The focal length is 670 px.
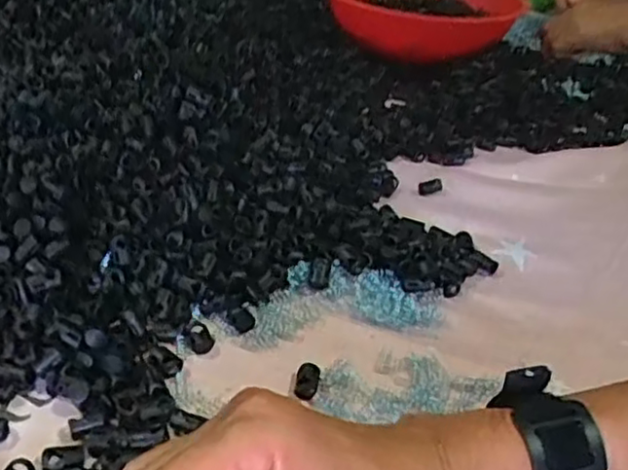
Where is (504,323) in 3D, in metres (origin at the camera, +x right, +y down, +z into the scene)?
(0.127, 0.059, 0.446)

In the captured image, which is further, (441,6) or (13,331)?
(441,6)

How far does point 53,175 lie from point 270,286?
0.158m

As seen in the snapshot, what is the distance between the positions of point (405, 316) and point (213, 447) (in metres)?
0.224

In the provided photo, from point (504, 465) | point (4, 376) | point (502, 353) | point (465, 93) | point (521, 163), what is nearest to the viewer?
point (504, 465)

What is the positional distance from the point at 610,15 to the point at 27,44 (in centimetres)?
61.3

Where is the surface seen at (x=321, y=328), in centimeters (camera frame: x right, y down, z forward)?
(0.5, 6.0, 43.0)

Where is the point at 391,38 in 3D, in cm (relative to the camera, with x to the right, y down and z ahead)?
(8.5, -21.4, 73.0)

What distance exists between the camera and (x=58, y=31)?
68.8 centimetres

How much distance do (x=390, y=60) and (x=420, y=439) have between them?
56.7 centimetres

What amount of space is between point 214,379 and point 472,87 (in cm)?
44.4

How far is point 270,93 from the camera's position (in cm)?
57.5

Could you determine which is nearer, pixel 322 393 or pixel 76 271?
pixel 322 393

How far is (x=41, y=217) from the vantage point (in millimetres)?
429

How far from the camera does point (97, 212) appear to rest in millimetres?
445

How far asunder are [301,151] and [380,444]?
0.317 metres

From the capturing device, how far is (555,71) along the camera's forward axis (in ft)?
2.435

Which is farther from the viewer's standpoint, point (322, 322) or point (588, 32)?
point (588, 32)

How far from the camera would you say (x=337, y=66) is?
71.8cm

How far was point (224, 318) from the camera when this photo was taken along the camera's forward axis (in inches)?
16.88

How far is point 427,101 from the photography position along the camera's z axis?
0.672 meters

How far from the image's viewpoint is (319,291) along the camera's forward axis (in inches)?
17.84

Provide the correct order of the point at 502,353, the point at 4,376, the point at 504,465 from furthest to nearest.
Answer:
the point at 502,353 > the point at 4,376 > the point at 504,465
